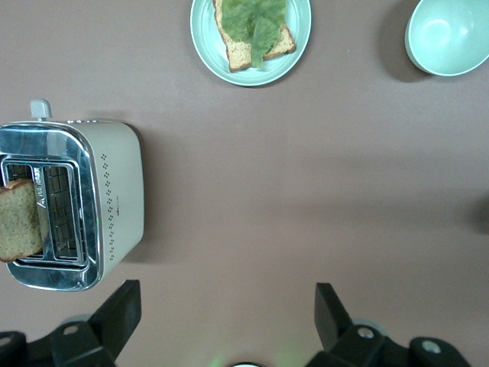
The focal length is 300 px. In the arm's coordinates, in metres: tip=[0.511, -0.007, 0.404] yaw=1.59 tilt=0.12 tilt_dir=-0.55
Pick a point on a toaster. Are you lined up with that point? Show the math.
Toaster: at (82, 164)
Going straight down, the gripper lands at: (255, 178)
Gap right in the image ~ -0.228 m
Gap up in the image ~ 0.050 m
Image right, in the arm's axes = (cos(yaw), sin(yaw)) = (cos(1.59), sin(1.59)) = (-0.019, 1.000)
Image up, in the arm's axes = (-sin(yaw), cos(yaw)) = (-1.000, -0.019)
Move = gap right * image right + gap up * image up = -0.228 * (-0.019, 1.000) + 0.050 * (-1.000, -0.019) = (-0.046, -0.229) m
Goal = tip + move = (0.511, -0.007) + (-0.046, -0.229) = (0.465, -0.236) m
Length of the move = sqrt((-0.046)**2 + (-0.229)**2) = 0.234 m
Lined up (within 0.02 m)? 0.234 >= 0.02, so no
